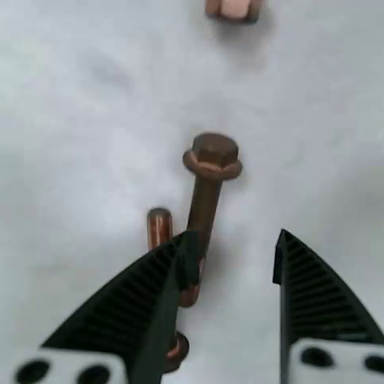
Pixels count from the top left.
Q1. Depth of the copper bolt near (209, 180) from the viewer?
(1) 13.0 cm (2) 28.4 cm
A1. (1)

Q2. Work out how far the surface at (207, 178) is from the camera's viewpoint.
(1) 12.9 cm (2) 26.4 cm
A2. (1)

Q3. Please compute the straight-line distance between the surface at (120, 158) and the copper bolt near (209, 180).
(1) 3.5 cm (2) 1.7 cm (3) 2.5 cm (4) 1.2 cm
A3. (1)

